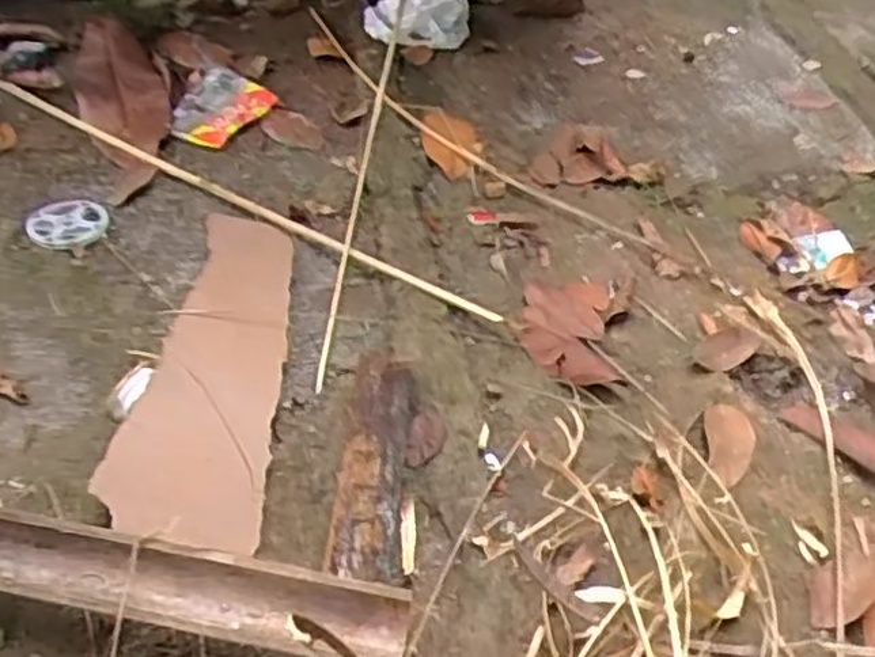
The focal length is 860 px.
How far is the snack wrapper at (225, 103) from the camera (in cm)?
124.5
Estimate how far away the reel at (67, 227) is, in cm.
107.4
